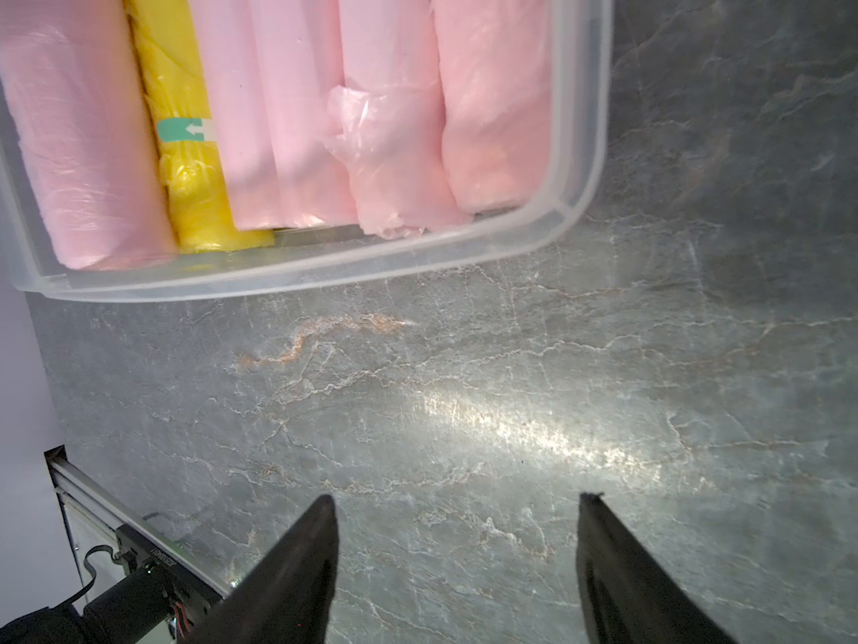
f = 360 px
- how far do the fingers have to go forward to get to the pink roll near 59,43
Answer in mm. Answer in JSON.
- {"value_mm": 118}
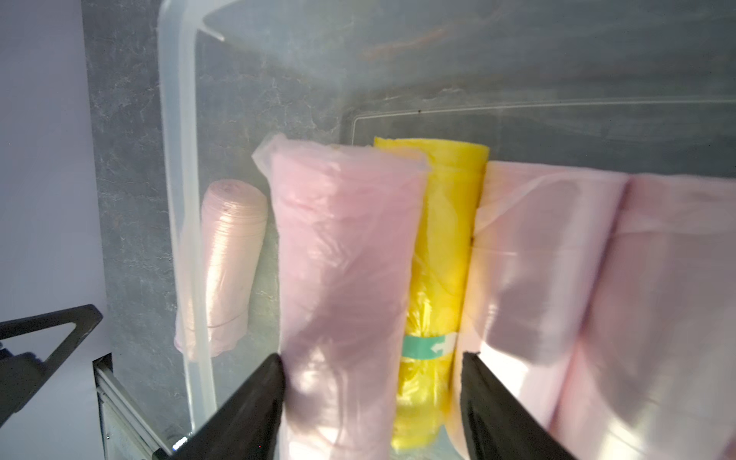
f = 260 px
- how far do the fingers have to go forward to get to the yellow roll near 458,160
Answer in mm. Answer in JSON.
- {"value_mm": 36}
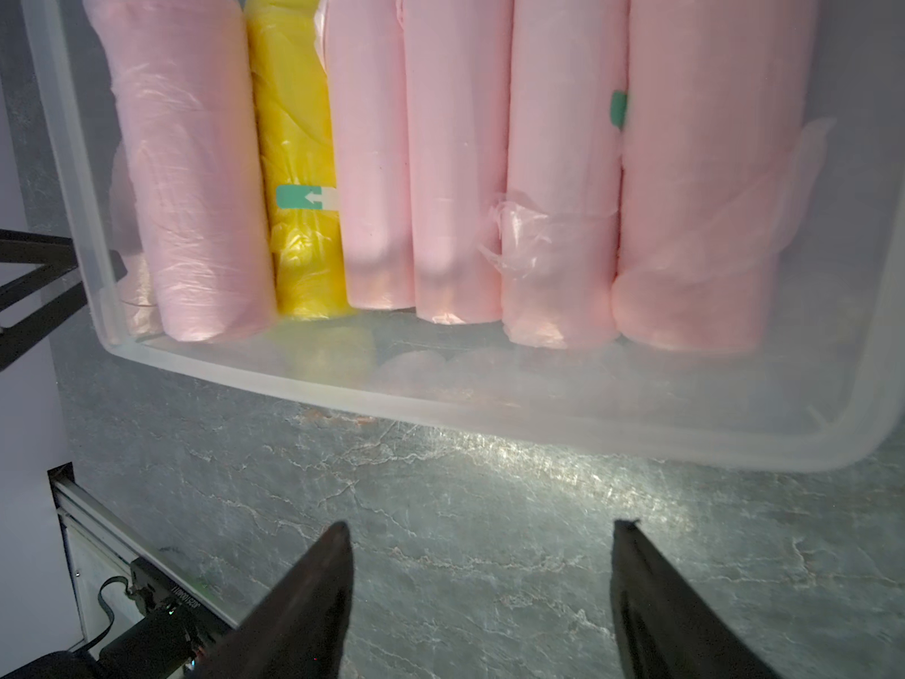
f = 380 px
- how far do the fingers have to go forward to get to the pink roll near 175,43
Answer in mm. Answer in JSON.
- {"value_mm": 108}
